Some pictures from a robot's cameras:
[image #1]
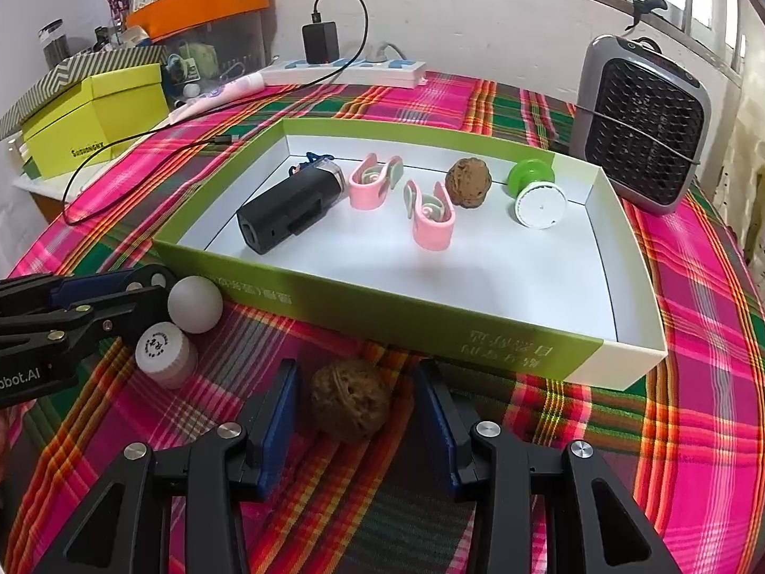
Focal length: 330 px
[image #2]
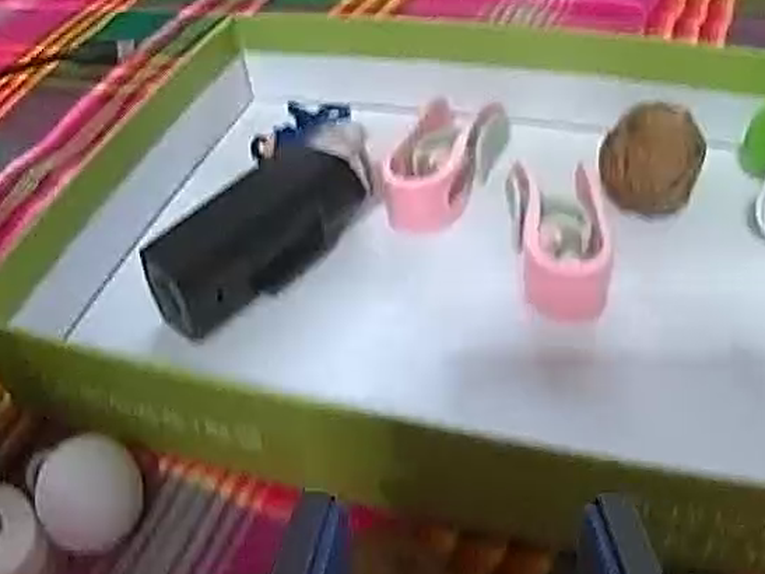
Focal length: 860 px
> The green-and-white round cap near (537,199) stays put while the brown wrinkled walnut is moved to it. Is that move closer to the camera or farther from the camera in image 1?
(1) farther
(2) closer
(1)
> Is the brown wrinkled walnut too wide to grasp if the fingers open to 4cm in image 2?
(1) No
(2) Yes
(1)
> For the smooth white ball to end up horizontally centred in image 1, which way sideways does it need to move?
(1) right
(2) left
(1)
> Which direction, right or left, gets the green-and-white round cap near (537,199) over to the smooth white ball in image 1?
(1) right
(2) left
(2)
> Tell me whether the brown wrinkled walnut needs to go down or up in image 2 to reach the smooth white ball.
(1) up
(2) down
(2)
